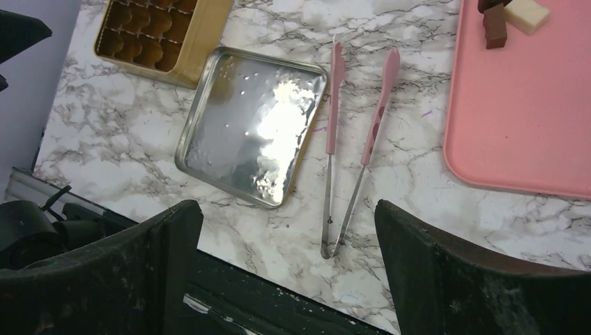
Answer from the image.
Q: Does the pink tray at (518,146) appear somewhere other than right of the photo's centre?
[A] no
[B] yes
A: A
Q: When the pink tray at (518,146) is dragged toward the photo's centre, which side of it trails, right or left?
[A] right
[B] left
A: A
